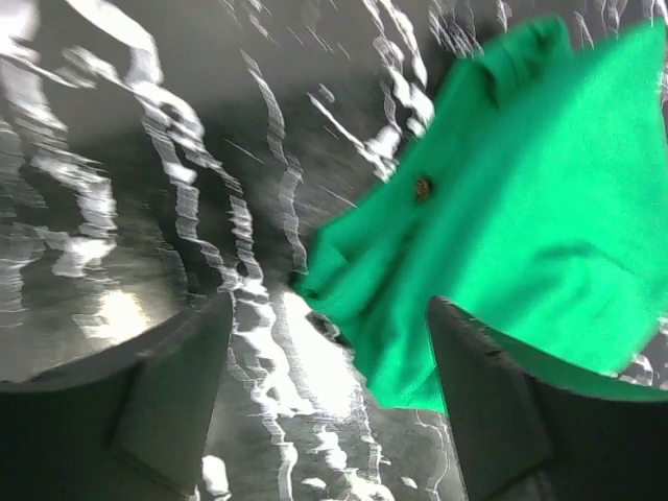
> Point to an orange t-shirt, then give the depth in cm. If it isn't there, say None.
None
> quick q: the spot at (33,103) under 42 cm from the cam? Write 1 for yes and 0 for no.
1
> How far are the spot at (421,209) and the green t-shirt at (523,229) from each other? If it isn't there, say None.
6 cm
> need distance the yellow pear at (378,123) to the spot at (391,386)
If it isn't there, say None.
None
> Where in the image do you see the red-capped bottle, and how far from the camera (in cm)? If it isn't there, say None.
None
